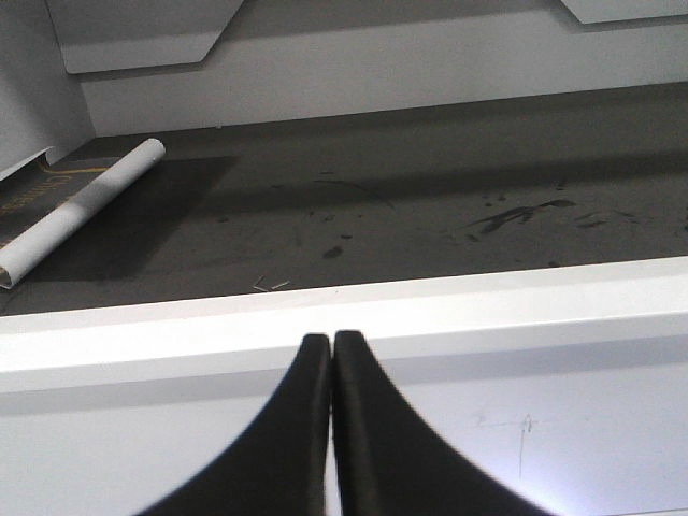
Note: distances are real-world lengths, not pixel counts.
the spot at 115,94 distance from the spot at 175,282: 27.8 inches
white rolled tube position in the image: 87,211
